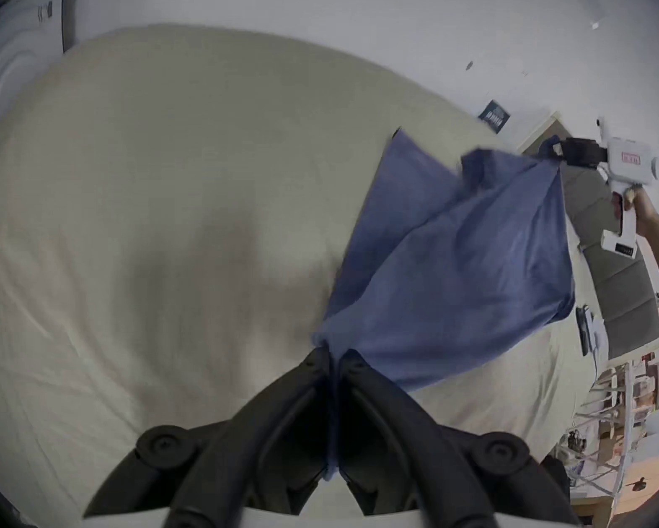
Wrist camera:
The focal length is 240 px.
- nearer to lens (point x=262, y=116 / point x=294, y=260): point x=294, y=260
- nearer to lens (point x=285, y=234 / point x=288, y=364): point x=288, y=364
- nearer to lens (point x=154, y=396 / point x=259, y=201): point x=154, y=396
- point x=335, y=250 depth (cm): 22.4
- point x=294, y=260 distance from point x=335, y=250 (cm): 4.2
